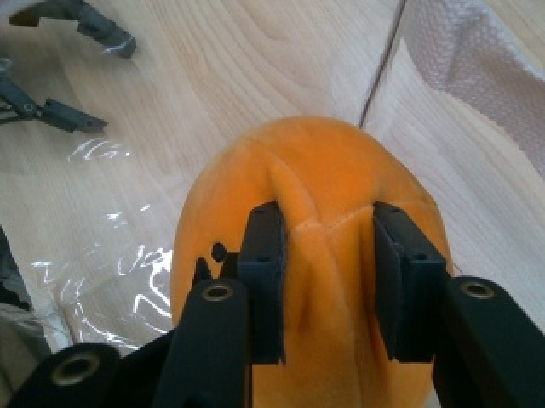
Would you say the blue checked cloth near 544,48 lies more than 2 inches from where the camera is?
The camera can't see the blue checked cloth from here.

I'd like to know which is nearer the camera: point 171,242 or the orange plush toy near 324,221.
Going with the orange plush toy near 324,221.

